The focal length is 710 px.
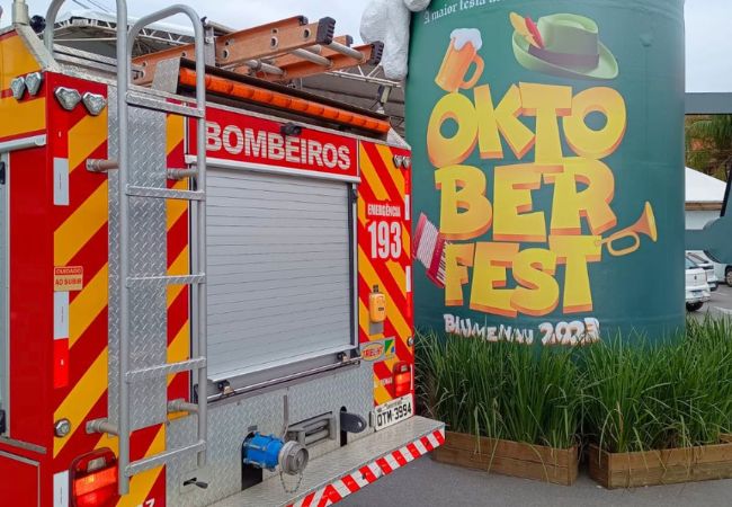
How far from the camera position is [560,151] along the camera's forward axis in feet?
20.6

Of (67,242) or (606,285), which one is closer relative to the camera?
(67,242)

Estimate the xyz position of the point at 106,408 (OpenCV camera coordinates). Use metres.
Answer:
(-0.99, 0.59, 2.70)

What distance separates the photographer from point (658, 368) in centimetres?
548

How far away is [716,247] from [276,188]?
421cm

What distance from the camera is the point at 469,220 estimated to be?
6695mm

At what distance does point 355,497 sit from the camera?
4.98 meters

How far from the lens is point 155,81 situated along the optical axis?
3115mm

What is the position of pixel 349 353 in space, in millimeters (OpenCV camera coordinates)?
(-91, 556, 3963)

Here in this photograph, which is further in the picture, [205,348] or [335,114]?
[335,114]

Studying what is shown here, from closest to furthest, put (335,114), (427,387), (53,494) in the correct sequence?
(53,494), (335,114), (427,387)

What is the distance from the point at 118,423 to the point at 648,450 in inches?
160

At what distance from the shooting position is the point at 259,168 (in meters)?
3.35

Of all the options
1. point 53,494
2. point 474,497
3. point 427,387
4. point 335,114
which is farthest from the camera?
point 427,387

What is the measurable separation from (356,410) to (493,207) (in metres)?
3.09

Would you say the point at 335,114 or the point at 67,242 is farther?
the point at 335,114

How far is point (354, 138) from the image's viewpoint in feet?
13.1

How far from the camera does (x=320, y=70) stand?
4.45 m

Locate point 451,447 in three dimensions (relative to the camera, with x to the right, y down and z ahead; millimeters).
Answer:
(669, 1528, 5590)

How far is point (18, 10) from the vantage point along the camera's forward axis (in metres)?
2.65

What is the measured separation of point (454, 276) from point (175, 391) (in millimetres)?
4210

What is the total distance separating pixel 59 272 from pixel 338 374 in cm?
174

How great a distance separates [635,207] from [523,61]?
1666 millimetres
